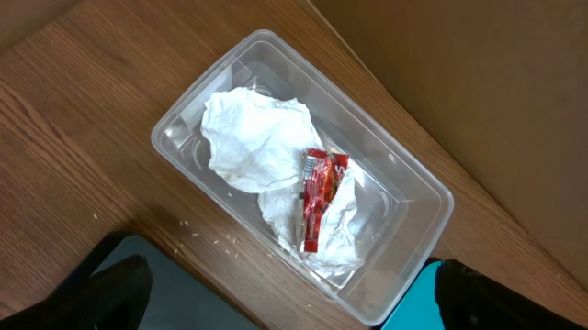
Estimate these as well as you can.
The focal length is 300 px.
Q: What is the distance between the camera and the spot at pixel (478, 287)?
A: 3.0 inches
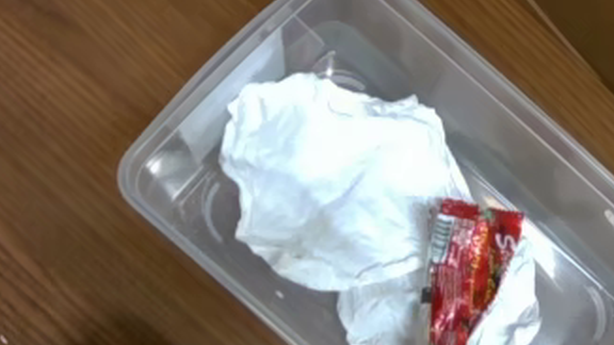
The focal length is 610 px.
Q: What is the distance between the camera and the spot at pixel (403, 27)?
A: 14.4 inches
